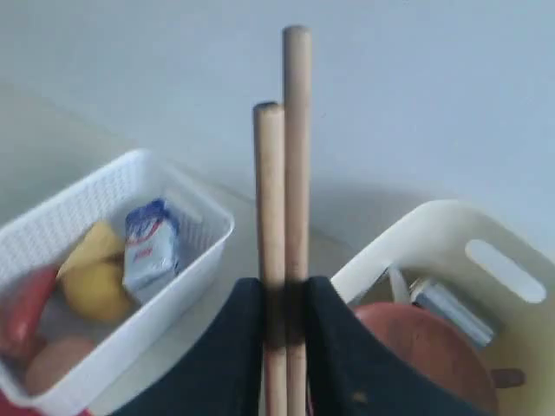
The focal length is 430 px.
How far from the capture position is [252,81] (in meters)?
0.442

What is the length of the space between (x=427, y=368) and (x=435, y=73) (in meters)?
0.246

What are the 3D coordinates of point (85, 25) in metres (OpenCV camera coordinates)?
(-0.222, -0.193, 0.504)

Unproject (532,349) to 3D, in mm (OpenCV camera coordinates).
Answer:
(231, 143, 389)

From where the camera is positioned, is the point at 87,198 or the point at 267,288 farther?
the point at 87,198

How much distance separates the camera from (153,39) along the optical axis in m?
0.469

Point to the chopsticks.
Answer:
(286, 130)

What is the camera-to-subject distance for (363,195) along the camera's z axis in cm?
46.4

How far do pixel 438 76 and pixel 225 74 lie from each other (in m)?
0.214

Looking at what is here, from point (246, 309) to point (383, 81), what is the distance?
1.057 ft

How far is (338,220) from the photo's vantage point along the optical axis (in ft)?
1.655

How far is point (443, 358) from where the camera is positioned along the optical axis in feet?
1.190

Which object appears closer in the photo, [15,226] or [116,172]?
[15,226]

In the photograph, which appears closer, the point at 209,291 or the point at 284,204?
the point at 284,204

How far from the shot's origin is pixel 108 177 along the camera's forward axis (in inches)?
17.20

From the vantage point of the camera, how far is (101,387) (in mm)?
381

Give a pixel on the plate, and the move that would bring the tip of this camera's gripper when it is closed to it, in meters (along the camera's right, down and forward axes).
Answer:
(425,347), offset (0.127, 0.102, 0.252)

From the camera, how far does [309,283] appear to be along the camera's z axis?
0.362ft

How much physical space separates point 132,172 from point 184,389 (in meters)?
0.416
